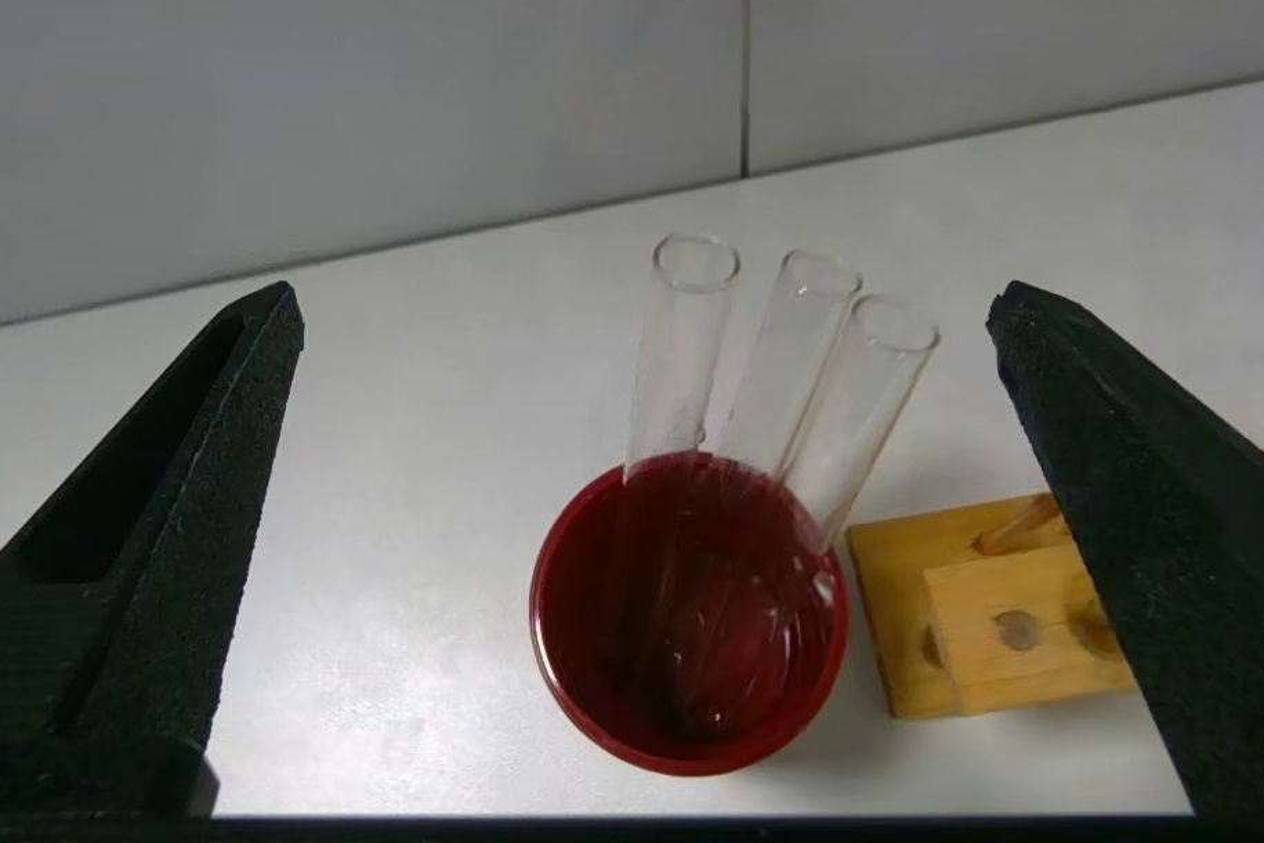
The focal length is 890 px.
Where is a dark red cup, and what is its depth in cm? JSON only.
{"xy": [687, 596], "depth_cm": 28.5}
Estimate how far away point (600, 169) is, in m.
0.375
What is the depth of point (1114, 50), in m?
0.341
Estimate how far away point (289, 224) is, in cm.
38.6
